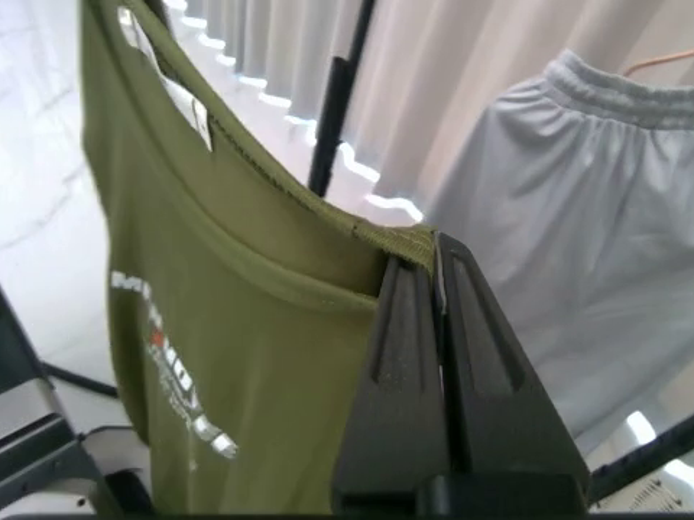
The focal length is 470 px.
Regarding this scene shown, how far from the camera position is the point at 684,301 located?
0.543m

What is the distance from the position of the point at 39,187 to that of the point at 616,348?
152.3cm

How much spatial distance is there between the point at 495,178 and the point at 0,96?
1.820m

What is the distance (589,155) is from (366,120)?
1.392m

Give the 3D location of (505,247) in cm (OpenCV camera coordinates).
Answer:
(17.3, -1.4, 49.7)

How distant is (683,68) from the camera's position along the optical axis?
925 millimetres

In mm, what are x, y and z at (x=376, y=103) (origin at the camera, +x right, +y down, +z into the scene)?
(109, -559, 1664)

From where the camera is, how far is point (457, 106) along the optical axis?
1431mm

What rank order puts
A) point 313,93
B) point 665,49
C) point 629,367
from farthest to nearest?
point 313,93, point 665,49, point 629,367

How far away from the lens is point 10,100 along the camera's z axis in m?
1.645

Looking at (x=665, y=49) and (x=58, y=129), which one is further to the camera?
(x=58, y=129)

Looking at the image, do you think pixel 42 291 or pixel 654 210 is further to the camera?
pixel 42 291

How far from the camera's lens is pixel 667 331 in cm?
58.5

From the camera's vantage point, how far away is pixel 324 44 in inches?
67.47

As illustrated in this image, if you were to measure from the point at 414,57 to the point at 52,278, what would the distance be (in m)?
1.187

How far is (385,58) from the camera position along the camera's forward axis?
155.3 centimetres

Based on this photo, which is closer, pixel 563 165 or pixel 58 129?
pixel 563 165

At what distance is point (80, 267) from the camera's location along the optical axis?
50.02 inches

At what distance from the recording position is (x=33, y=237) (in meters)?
1.300

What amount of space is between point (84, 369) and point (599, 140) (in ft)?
3.684

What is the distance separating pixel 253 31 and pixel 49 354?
1.461 meters

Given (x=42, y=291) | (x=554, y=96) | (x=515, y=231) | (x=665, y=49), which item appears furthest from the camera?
(x=42, y=291)

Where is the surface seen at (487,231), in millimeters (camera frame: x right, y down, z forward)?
(152, -30, 491)
